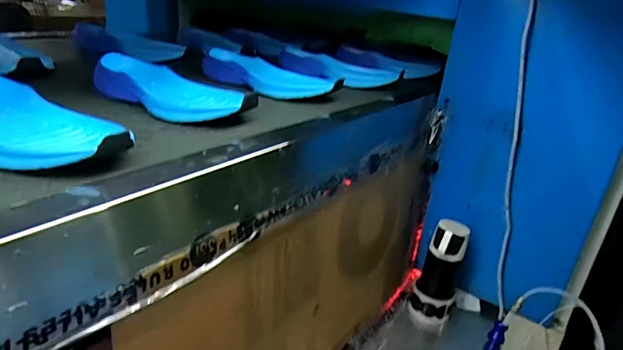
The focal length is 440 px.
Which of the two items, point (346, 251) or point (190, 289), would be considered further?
point (346, 251)

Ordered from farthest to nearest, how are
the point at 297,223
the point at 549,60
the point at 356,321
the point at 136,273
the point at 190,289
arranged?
the point at 356,321 > the point at 549,60 > the point at 297,223 > the point at 190,289 > the point at 136,273

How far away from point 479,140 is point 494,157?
0.139ft

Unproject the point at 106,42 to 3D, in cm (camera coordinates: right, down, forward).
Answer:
(-38.0, -24.6, 80.8)

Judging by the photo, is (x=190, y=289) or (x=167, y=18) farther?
(x=167, y=18)

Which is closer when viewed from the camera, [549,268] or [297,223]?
[297,223]

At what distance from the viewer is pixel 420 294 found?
0.850 metres

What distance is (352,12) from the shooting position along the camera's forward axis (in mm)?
916

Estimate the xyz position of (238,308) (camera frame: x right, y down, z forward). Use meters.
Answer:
(-0.082, 0.151, 0.492)

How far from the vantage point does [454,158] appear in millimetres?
849

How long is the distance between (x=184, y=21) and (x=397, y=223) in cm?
82.4

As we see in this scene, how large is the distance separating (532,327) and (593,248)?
19.3cm

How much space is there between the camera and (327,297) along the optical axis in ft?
2.181

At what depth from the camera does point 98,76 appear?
57.6 centimetres

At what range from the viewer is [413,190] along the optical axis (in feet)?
2.864

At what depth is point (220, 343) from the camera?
481 millimetres

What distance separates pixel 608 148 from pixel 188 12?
41.20 inches

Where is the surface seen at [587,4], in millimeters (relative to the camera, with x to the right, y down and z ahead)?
(409, -254, 645)

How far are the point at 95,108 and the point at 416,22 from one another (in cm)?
59.2

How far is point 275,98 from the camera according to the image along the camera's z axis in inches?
26.56

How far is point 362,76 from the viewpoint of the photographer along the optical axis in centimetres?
81.7

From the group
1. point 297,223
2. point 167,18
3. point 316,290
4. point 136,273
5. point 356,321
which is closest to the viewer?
point 136,273

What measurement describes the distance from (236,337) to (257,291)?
0.057 meters
